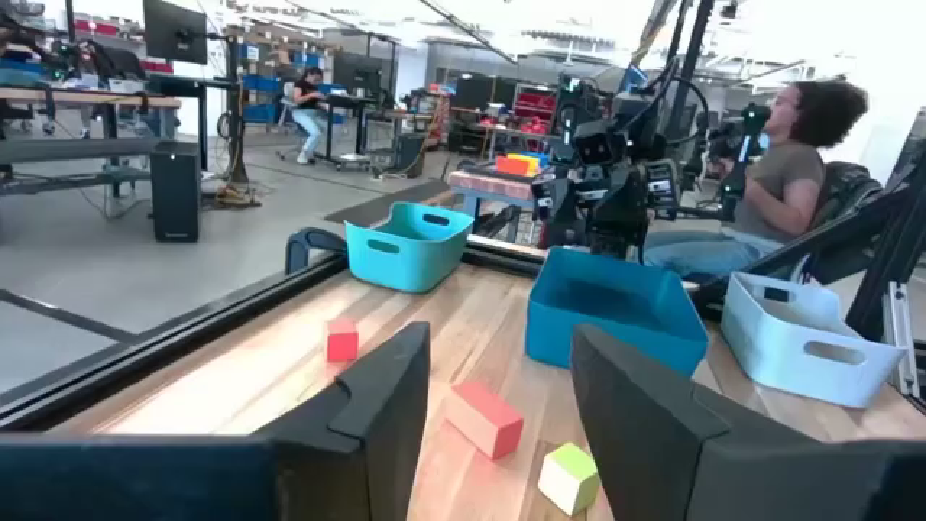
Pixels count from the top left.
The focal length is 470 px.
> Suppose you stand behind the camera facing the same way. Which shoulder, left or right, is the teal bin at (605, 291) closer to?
right
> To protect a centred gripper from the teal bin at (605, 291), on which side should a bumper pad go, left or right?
right
